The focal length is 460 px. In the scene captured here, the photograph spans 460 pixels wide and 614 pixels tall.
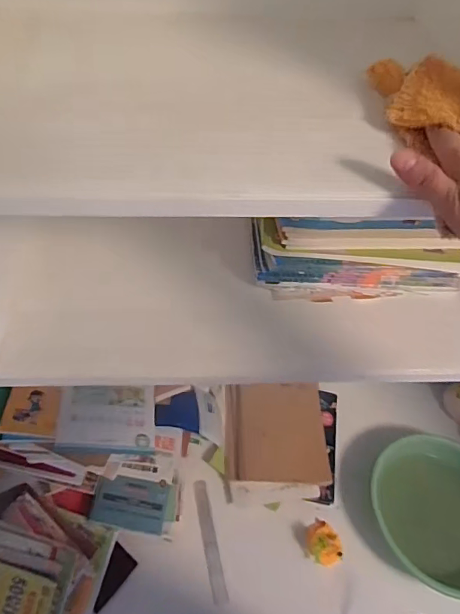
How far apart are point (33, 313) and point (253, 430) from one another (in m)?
0.66

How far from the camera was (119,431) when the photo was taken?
0.85 meters

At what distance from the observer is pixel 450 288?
60.0cm

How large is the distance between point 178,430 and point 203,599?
307 millimetres

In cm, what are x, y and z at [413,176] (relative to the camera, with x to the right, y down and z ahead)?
(11.7, -8.6, 29.5)

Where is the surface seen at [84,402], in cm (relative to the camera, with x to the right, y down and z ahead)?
(-27.4, 17.1, 85.2)

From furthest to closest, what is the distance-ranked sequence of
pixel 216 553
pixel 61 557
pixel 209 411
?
pixel 209 411, pixel 216 553, pixel 61 557

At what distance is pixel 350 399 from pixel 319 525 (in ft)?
0.94

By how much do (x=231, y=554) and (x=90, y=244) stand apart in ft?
2.38

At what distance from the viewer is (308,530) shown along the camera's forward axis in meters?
1.04

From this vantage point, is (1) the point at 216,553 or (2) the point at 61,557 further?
(1) the point at 216,553

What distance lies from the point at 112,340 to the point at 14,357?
12.7cm

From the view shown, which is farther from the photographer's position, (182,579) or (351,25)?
(182,579)

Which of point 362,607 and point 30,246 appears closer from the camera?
point 30,246

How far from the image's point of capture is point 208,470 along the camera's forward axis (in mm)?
1031

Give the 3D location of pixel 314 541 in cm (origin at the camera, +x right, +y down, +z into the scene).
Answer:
(16.0, 45.4, 98.4)

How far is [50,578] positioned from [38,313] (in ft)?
1.85

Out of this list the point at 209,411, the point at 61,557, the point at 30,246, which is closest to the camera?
the point at 30,246

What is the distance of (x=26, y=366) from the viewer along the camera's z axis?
0.53 metres

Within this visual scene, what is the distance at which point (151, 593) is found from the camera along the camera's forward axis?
93.3 centimetres

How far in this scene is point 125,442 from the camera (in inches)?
33.56

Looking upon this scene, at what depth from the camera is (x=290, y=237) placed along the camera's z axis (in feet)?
1.70

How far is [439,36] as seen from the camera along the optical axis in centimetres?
38.9
